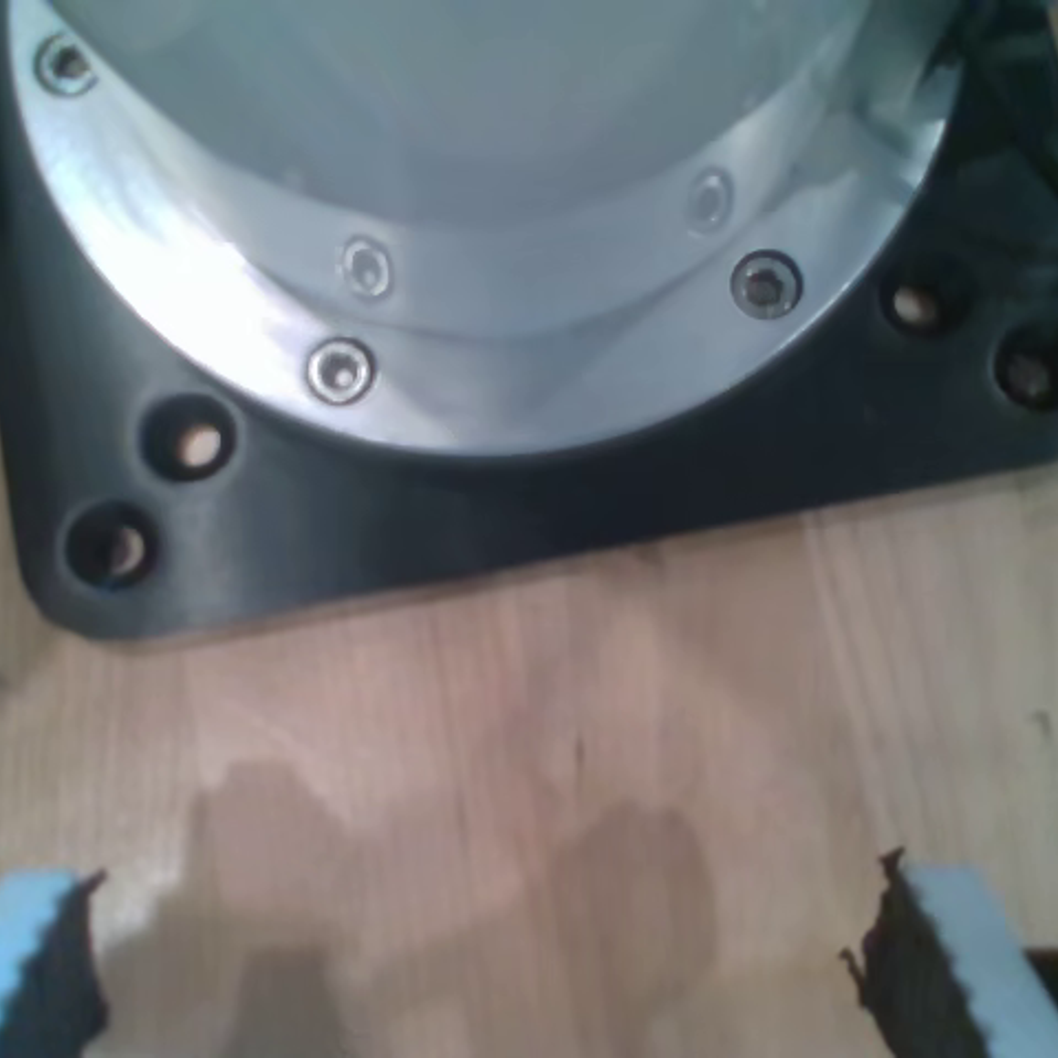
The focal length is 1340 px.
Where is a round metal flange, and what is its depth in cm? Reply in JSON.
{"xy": [587, 325], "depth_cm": 13.5}
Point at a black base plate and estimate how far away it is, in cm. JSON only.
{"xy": [871, 408], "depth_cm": 17.5}
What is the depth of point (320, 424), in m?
0.162
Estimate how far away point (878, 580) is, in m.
0.177
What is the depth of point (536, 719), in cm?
17.6
